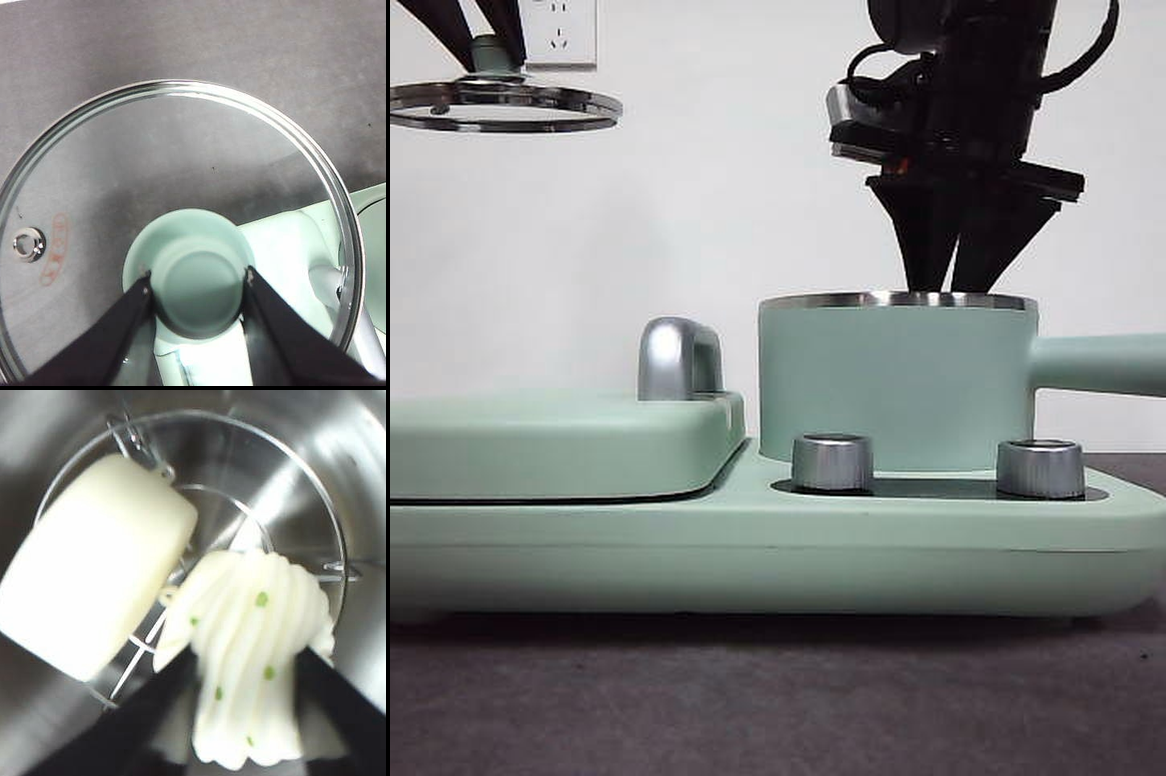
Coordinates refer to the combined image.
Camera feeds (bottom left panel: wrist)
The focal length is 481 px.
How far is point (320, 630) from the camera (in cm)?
11.6
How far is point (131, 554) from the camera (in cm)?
12.6
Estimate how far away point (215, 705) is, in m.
0.109
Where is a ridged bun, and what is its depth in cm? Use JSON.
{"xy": [251, 652], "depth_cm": 10.9}
